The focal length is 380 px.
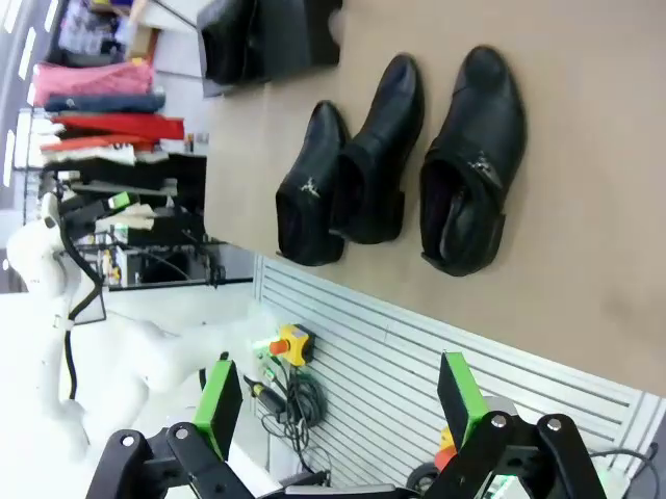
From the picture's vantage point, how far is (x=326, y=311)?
877 millimetres

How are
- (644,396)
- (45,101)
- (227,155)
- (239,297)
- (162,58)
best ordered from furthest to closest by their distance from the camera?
(162,58)
(45,101)
(239,297)
(227,155)
(644,396)

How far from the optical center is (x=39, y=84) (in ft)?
4.791

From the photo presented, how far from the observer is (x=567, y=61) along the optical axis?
322 mm

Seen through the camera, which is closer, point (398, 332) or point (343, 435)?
point (398, 332)

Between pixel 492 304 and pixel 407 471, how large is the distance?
495mm

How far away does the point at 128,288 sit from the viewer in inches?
43.48

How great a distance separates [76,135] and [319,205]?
5.952 ft

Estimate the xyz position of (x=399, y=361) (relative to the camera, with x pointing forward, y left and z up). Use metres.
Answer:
(0.715, -0.132, -0.207)

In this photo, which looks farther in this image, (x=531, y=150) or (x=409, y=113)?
(x=409, y=113)

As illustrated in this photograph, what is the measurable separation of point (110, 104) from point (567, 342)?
7.108ft

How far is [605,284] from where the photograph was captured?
0.320m

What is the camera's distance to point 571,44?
31.3 centimetres

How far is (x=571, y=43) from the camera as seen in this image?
0.313m

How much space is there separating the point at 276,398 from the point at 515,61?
98.8 cm

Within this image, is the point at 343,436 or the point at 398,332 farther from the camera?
the point at 343,436

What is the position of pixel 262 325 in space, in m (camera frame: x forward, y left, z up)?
(0.990, 0.185, -0.187)

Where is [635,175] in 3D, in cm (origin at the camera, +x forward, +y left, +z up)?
(28.5, -30.5, 8.1)

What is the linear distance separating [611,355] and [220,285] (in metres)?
1.195

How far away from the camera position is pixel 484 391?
571 mm

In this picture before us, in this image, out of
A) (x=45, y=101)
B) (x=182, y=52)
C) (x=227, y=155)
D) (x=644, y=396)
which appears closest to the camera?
(x=644, y=396)

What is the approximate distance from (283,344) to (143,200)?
59.63 inches

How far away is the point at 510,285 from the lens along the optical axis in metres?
0.406
